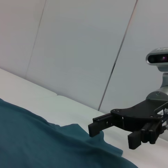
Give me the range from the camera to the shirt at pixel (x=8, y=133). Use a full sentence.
The camera is separated from the shirt at pixel (x=8, y=133) by 45.6 cm.
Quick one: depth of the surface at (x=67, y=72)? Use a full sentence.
The distance between the lens and the surface at (x=67, y=72) is 94.5 cm.
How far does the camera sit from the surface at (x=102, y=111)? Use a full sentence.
The range from the camera to the surface at (x=102, y=111) is 89.5 cm.
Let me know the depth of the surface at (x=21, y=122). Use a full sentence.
From where the picture was taken, the surface at (x=21, y=122) is about 52.4 cm away.
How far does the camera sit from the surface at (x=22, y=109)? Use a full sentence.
In camera coordinates, the surface at (x=22, y=109) has a depth of 59.5 cm.
